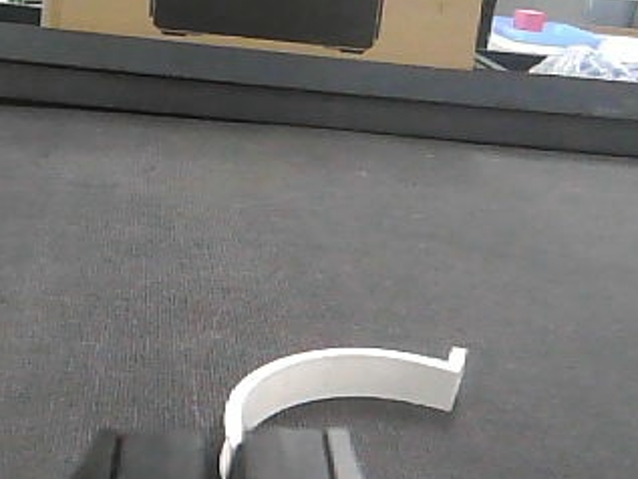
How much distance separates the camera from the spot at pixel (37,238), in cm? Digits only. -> 63.7
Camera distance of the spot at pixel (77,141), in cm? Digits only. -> 88.2
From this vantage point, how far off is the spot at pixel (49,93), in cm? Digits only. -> 98.0
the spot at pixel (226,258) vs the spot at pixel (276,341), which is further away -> spot at pixel (226,258)
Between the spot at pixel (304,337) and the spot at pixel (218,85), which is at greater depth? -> spot at pixel (218,85)
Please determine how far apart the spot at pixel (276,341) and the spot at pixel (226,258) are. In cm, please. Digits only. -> 12.0
